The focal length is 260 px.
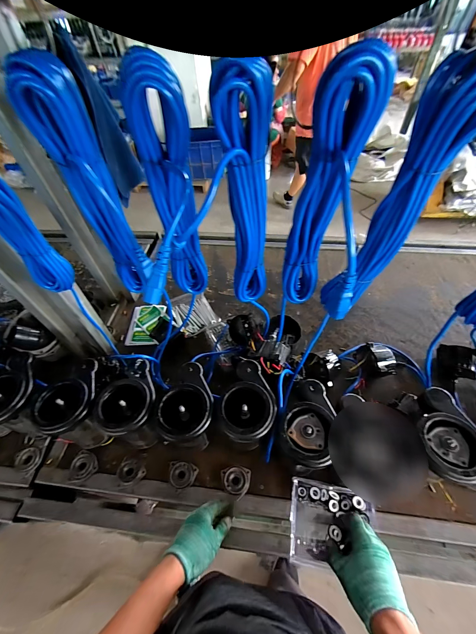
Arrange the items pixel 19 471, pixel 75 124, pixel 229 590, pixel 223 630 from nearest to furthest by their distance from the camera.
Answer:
1. pixel 75 124
2. pixel 223 630
3. pixel 229 590
4. pixel 19 471

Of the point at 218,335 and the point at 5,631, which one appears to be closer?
the point at 218,335

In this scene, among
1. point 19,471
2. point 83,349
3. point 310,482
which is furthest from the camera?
point 83,349

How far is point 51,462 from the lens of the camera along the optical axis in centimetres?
65.1

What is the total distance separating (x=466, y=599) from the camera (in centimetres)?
103.3

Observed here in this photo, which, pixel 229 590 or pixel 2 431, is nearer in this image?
pixel 229 590

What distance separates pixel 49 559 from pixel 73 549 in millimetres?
87

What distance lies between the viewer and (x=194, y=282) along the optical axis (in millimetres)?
524

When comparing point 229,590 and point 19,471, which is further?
point 19,471

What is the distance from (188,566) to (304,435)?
278 mm

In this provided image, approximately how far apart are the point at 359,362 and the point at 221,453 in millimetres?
452

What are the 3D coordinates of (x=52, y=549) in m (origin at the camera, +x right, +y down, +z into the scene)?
(-0.781, 0.978, 1.109)

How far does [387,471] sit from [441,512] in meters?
0.233

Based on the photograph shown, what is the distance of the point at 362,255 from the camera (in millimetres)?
391

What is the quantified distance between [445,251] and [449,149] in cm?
99.9

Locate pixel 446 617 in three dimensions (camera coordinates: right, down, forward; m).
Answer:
(0.783, 1.132, 0.992)

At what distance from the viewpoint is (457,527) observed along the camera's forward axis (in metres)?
0.545

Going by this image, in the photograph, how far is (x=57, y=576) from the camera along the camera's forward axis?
1.080m

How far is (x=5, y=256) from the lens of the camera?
0.563m

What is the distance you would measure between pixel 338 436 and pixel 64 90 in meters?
0.624

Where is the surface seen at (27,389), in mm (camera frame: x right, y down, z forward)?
(-468, 161, 587)

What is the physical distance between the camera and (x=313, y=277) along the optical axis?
0.462 m

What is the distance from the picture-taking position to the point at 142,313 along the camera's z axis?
93.6 cm
